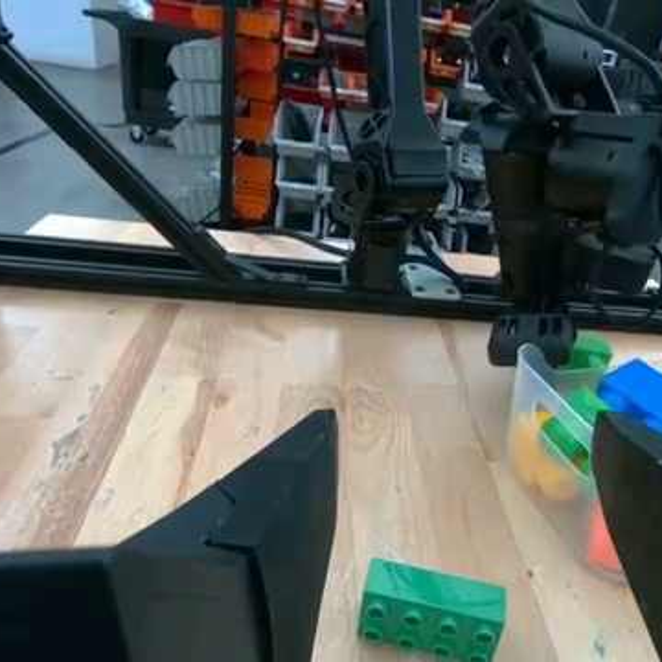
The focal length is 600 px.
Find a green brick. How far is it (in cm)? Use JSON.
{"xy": [434, 613], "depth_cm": 26.2}
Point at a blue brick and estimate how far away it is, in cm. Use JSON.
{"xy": [639, 392], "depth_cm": 33.9}
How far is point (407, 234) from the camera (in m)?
0.559
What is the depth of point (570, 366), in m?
0.413
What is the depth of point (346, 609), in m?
0.286
